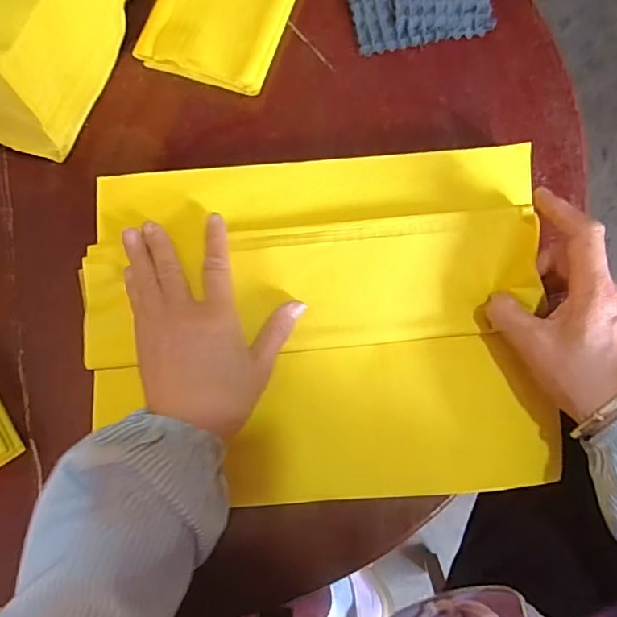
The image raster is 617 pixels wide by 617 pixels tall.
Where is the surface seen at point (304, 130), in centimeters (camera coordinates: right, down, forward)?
(-0.4, -15.5, 44.7)

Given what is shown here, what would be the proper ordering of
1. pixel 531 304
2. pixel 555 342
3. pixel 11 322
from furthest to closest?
pixel 11 322 > pixel 531 304 > pixel 555 342

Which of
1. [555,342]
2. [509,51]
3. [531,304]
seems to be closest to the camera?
[555,342]

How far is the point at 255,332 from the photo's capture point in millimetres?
385

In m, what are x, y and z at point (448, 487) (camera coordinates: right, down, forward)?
(0.106, 0.136, 0.392)

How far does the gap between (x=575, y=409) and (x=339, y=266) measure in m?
0.189

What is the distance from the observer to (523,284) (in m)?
0.392

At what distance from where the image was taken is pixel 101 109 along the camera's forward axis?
461mm

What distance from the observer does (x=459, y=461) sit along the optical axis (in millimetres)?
393

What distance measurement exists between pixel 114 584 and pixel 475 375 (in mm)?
280

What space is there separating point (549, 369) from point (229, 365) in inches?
8.49

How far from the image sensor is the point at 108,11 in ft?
1.388

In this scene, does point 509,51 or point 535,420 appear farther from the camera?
point 509,51

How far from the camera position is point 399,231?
0.401 m

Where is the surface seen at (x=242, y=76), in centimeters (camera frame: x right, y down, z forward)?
(-5.8, -20.3, 44.7)

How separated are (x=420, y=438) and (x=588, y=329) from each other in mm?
140

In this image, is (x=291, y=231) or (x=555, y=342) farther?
(x=291, y=231)

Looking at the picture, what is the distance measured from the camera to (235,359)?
0.350 metres

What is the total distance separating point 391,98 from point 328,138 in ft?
0.227

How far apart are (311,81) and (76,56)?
0.194 metres

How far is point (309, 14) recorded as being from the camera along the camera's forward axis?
0.470m

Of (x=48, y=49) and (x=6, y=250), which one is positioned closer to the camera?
(x=48, y=49)

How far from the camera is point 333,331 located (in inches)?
15.50
